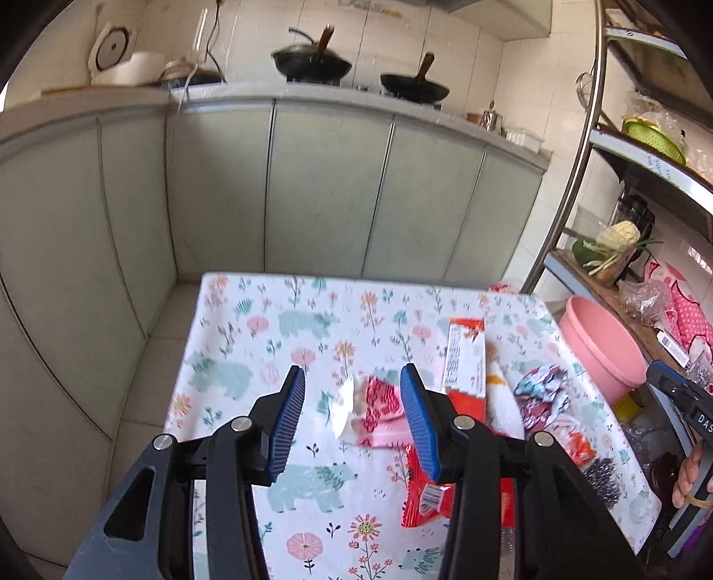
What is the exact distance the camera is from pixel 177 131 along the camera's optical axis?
620 millimetres

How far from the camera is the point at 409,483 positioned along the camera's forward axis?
6.30 inches

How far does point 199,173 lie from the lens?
2.415ft

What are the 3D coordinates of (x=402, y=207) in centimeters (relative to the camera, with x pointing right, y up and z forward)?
(17.9, 36.0, 97.7)

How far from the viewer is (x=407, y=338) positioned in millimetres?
295

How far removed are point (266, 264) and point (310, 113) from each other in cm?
58.3

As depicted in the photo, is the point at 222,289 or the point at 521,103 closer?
the point at 222,289

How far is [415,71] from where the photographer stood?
1.04 metres

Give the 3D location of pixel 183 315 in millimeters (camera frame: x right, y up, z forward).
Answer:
(-621, -42, 859)

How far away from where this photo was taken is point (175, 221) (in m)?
0.81

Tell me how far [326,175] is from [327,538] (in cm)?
92.9

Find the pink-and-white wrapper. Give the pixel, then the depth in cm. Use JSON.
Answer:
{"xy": [378, 413], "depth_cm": 18.9}

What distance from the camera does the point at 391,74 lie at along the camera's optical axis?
2.730 feet

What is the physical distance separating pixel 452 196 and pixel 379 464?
1029mm

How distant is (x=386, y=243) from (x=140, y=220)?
0.89 meters

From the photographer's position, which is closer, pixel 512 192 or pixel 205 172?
pixel 205 172

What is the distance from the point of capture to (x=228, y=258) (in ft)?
3.16

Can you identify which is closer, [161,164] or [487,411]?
[487,411]
